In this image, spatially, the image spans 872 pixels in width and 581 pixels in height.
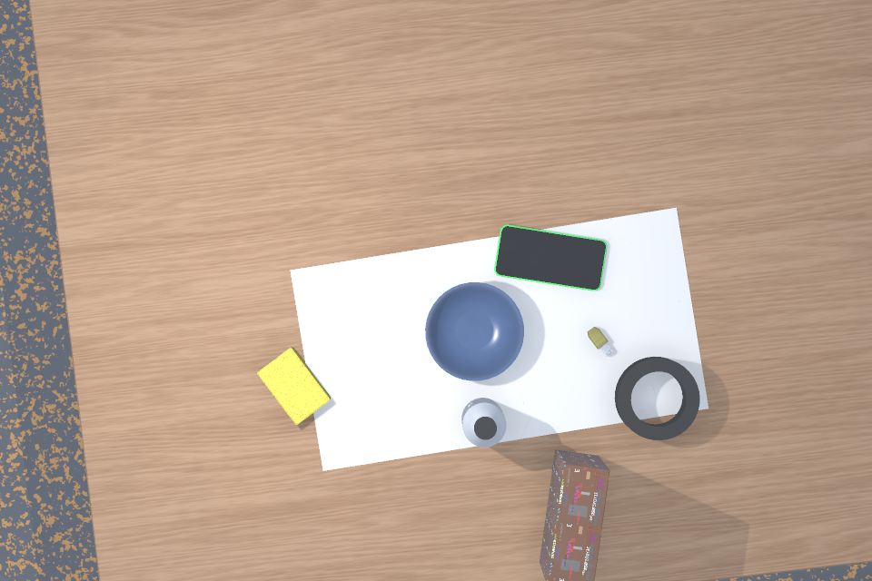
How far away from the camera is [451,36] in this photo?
309.7 centimetres

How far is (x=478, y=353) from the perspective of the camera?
3.098 metres

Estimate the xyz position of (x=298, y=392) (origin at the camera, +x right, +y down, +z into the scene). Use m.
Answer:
(-0.189, 0.141, 3.066)

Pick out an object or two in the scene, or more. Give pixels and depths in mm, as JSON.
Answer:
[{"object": "sponge", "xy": [293, 386], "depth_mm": 3066}]

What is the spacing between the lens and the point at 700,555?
3108 millimetres

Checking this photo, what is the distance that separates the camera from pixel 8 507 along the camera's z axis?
3744 millimetres

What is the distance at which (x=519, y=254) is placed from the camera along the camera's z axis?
121.77 inches

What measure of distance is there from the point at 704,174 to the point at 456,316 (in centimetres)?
39.7

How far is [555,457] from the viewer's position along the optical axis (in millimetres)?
3076

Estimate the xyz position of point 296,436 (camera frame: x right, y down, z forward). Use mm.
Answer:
(-194, 203, 3106)

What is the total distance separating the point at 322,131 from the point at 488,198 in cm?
24.8

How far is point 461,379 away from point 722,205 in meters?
0.438

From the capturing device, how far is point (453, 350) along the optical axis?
3.095 meters

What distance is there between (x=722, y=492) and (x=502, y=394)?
1.102 ft

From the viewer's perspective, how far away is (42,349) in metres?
3.740
